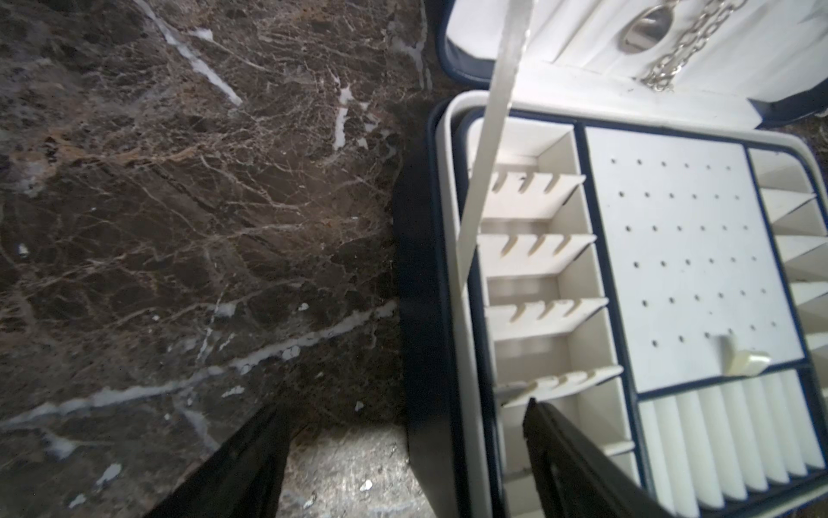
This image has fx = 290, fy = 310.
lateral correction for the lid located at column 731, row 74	right: 16.7 cm
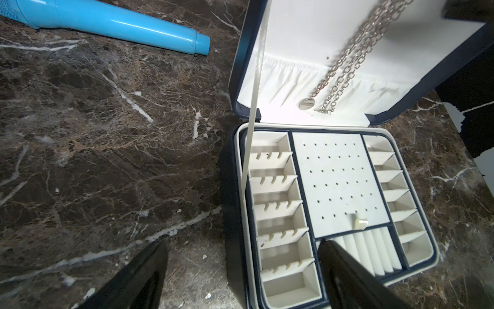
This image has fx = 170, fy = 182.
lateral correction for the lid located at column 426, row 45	right: 18.6 cm
